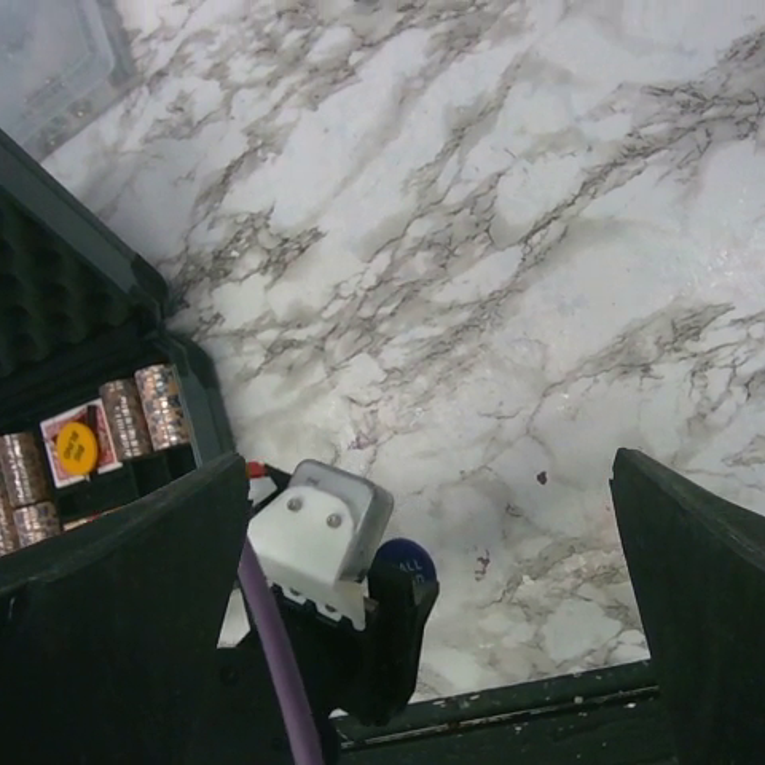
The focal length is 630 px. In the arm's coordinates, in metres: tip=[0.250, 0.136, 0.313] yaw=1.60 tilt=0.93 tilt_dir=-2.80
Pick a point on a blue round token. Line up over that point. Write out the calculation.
Blue round token: at (405, 553)
Going straight down, the gripper lands at: (616, 411)
Offset right in the picture ≈ -0.128 m
Offset up in the picture ≈ -0.092 m
Picture right, in the arm's axes = (cos(yaw), sin(yaw)) = (cos(1.60), sin(1.60)) = (-0.029, 1.000)
Picture up, in the arm's axes = (-sin(yaw), cos(yaw)) = (-1.000, -0.029)
Move = offset right × picture right + offset up × picture up = -0.128 × (-0.029, 1.000) + (-0.092) × (-1.000, -0.029) = (0.096, -0.125) m
Target = tip + move = (0.250, 0.136) + (0.096, -0.125) = (0.346, 0.011) m
Distance to move = √(0.096² + (-0.125)²) = 0.158 m
Lined up to begin with (within 0.02 m)? 0.158 ≥ 0.02, so no
